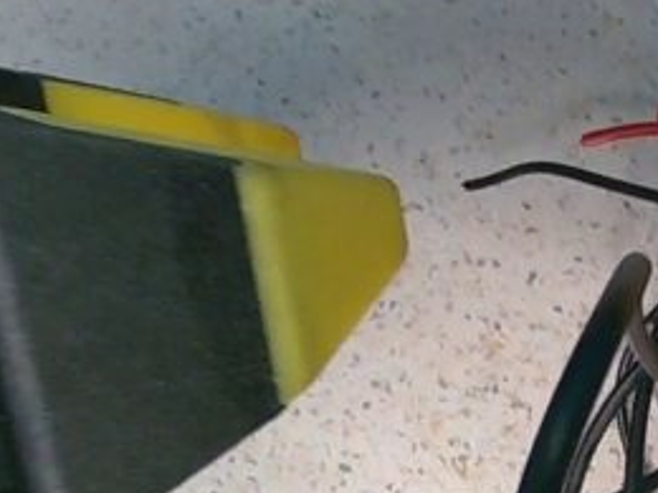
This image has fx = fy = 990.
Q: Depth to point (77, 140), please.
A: Approximately 128 mm.
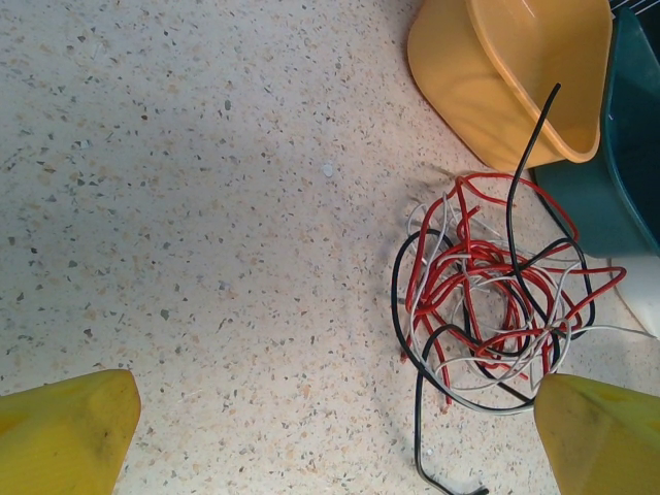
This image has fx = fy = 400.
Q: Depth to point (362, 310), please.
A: Approximately 224 mm.
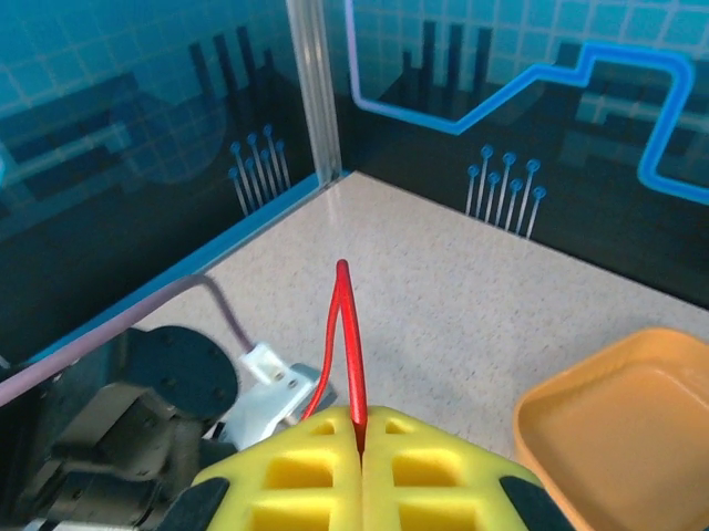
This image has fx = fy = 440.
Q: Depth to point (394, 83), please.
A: Approximately 702 mm.
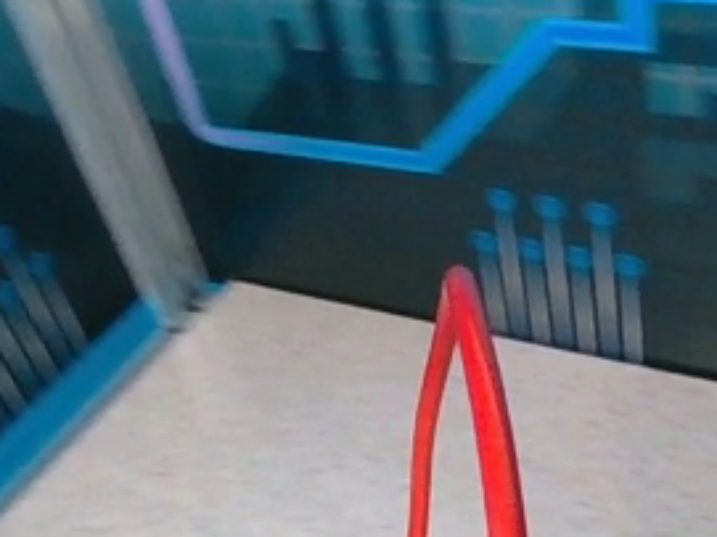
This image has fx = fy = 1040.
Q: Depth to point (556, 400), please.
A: Approximately 722 mm.
